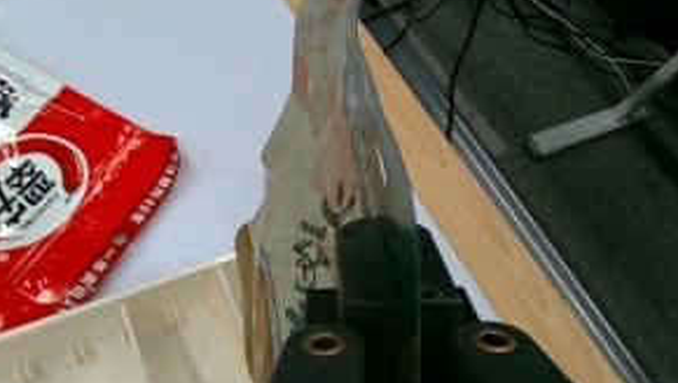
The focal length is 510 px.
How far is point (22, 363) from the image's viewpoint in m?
0.240

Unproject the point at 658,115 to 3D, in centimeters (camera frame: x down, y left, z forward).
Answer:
(-24.7, -104.6, 168.1)

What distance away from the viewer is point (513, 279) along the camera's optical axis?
395 mm

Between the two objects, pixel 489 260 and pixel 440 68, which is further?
pixel 440 68

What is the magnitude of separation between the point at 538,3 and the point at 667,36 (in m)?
0.451

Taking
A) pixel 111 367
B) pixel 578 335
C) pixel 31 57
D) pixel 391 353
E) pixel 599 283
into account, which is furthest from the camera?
pixel 599 283

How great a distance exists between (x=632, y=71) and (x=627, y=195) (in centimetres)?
53.4

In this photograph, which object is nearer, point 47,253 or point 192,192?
point 47,253

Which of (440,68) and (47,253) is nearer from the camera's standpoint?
(47,253)

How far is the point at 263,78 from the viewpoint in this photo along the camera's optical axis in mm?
403

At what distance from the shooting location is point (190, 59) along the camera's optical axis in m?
0.392

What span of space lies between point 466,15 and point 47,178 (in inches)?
62.32

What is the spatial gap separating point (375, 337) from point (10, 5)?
409 mm

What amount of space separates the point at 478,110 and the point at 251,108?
3.879 ft

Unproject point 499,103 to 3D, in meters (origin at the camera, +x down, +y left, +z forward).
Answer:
(-0.253, -0.466, 1.500)

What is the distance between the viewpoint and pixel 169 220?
322 mm

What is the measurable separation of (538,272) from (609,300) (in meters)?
1.013

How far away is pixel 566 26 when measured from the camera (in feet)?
5.873

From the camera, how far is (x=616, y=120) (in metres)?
1.541

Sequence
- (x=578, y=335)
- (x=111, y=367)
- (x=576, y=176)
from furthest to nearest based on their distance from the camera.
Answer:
(x=576, y=176), (x=578, y=335), (x=111, y=367)

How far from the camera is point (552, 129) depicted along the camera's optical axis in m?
1.457

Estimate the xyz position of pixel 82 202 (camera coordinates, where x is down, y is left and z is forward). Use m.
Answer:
(0.007, 0.156, 0.309)

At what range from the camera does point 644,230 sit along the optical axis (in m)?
1.404
